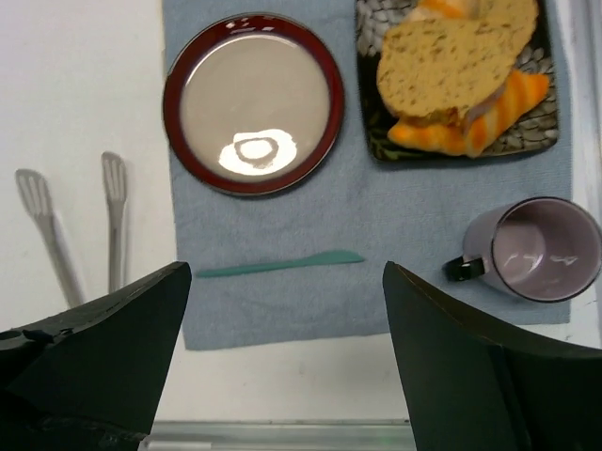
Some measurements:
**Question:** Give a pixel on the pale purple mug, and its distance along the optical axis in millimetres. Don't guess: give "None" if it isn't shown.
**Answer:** 545,248, 371 millimetres

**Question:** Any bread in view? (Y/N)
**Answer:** Y.

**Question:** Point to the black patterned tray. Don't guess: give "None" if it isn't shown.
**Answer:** 546,132

